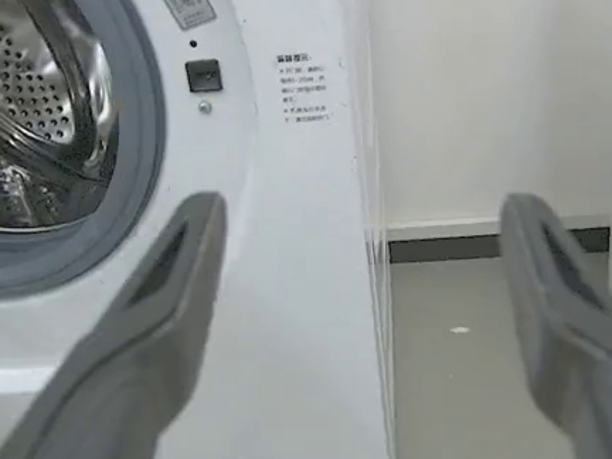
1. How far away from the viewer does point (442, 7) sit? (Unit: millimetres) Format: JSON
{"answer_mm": 893}
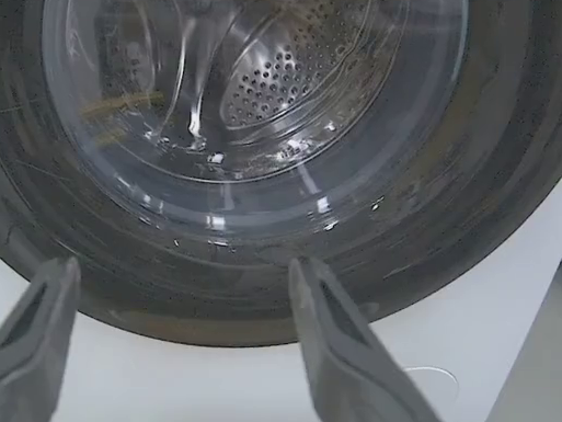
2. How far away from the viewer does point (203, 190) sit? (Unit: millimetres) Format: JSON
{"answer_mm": 479}
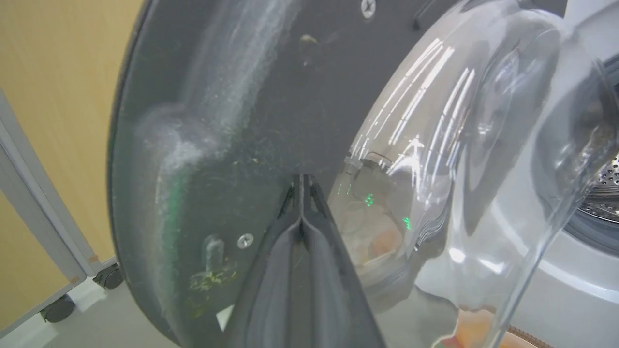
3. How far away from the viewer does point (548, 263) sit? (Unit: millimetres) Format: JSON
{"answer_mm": 404}
